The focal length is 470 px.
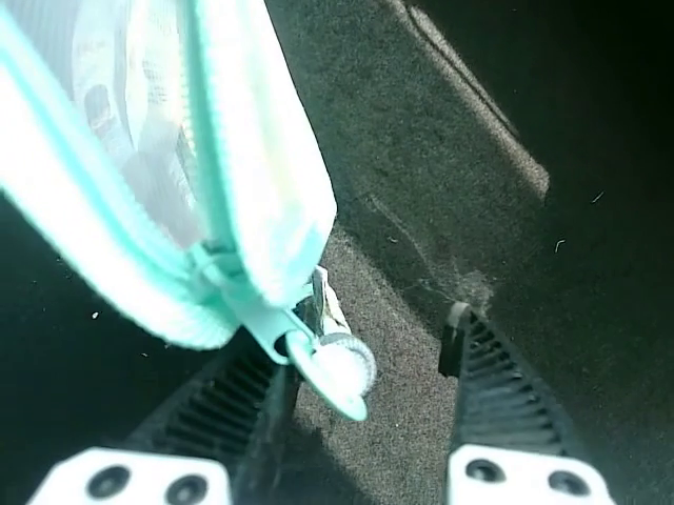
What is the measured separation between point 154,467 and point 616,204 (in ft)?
0.972

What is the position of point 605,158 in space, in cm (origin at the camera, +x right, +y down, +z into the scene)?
(15.3, -5.7, 28.7)

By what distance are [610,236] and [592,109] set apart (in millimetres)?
77

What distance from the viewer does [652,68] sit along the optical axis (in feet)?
0.945

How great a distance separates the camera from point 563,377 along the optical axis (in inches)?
11.44

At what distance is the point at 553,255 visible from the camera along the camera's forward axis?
286 millimetres

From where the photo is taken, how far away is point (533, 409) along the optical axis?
0.093 meters

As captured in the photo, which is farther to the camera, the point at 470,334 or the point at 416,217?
the point at 416,217

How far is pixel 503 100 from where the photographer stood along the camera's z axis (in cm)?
27.6

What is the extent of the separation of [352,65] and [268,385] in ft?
0.682

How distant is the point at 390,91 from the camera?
26.6cm

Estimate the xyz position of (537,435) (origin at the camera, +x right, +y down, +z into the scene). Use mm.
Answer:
(34, 33, 87)

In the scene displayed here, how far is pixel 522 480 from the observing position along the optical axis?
7.3cm

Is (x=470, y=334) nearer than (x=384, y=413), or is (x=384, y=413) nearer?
(x=470, y=334)

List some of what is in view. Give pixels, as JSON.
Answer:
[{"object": "slider", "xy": [228, 269]}]

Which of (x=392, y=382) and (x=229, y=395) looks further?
(x=392, y=382)

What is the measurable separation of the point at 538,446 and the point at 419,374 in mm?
198

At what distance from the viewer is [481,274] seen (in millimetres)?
280
